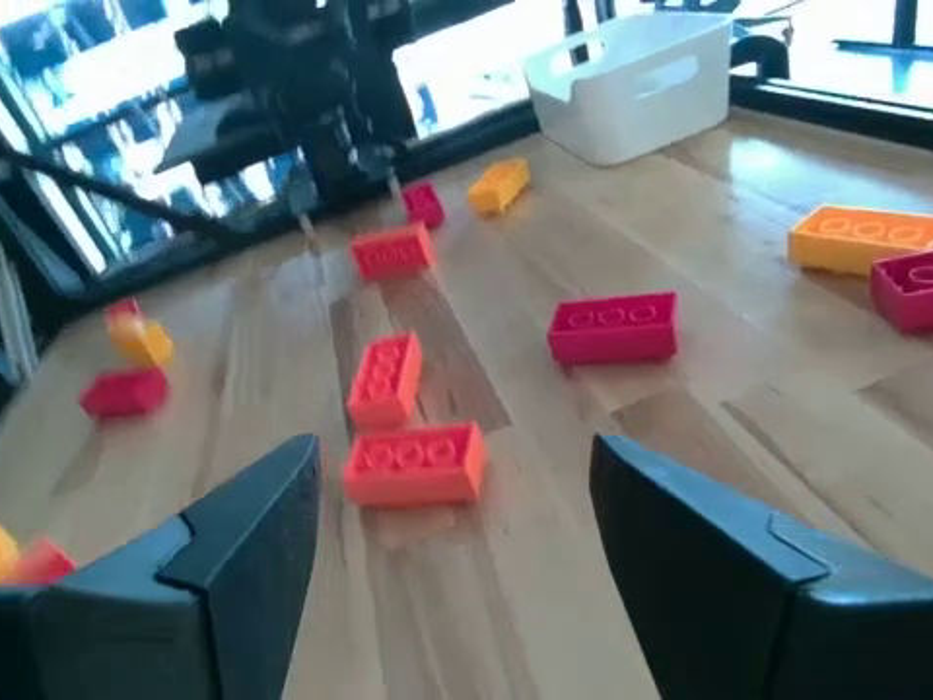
fingertip move to the orange brick at <414, 467> (L/R, U/D, F/B) ... Left by 0.5 centimetres, down by 10.0 centimetres, forward by 16.5 centimetres.
jaw tip to the orange block at <846, 236> distance ... 32.2 centimetres.
the red block at <617, 329> horizontal offset from tool tip ... Right by 10.0 centimetres.
camera depth of the red block at <617, 329> ... 32.6 centimetres.
